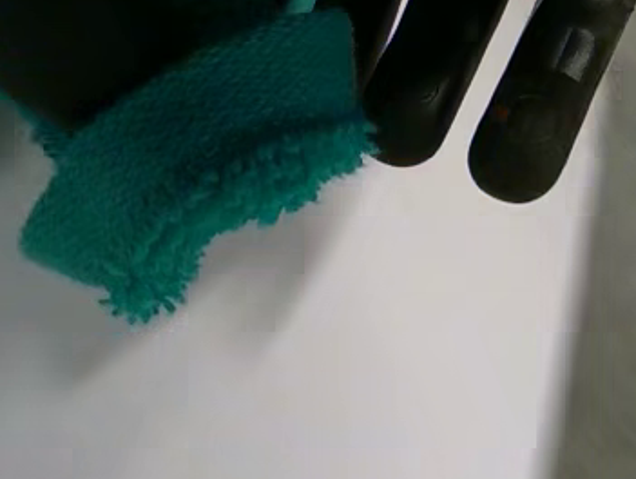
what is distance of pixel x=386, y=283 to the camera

22.2 centimetres

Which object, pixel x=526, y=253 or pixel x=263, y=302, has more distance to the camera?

pixel x=526, y=253

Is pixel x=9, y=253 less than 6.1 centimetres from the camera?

no

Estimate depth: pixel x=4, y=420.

12.1 centimetres

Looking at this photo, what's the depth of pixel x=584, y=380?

77.5 centimetres

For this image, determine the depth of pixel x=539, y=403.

27.5 centimetres

